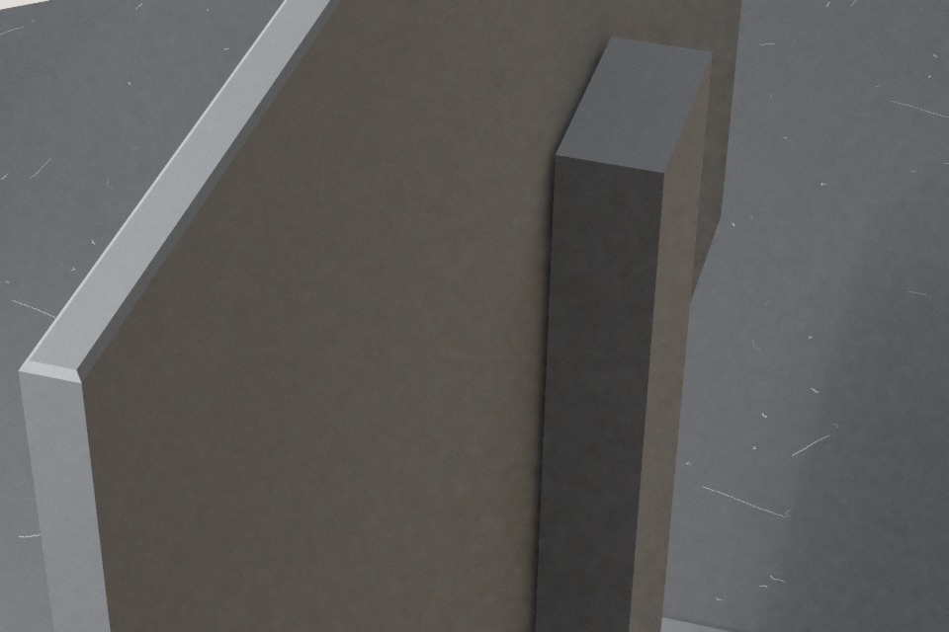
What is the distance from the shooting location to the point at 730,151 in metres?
1.027

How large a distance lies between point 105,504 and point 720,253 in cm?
70.3

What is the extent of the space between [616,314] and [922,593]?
12.26 inches

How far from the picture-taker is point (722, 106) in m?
0.802

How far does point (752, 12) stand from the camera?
112.8cm

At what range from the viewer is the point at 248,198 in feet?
1.023

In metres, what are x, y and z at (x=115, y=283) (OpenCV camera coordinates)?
(-0.044, -0.004, 0.279)

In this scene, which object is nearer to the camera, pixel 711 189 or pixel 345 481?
pixel 345 481

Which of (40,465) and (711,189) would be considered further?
(711,189)

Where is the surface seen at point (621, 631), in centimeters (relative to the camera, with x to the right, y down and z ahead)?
(3.8, 8.2, 59.4)

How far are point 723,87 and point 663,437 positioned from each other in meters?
0.235

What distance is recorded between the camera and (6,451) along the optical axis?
855 millimetres

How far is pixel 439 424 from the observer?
17.82 inches

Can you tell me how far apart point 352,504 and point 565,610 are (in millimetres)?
208

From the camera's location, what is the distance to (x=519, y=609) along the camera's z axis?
22.91 inches

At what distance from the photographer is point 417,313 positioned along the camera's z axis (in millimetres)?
418

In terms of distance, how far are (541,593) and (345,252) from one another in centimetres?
24.7

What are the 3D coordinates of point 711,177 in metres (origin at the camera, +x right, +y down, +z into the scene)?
(0.084, -0.049, 0.808)

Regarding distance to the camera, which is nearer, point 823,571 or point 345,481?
point 345,481

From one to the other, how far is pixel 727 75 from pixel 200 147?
0.516m

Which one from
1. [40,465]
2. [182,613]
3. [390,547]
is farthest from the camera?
[390,547]

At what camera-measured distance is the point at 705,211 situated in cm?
80.9

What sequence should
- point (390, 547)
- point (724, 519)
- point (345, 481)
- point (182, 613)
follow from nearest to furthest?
point (182, 613) → point (345, 481) → point (390, 547) → point (724, 519)
